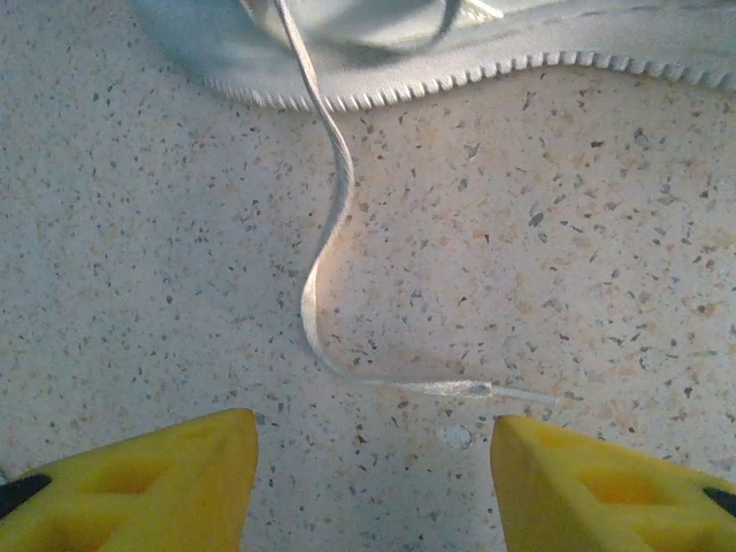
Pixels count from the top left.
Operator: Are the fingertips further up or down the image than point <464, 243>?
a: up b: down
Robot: b
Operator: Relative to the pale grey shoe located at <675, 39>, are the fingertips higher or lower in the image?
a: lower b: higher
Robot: a
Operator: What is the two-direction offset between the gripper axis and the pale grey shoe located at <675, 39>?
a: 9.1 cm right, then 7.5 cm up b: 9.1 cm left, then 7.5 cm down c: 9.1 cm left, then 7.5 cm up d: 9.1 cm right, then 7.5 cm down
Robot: a
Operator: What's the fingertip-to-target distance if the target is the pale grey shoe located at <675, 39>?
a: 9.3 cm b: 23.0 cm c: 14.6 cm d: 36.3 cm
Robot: c
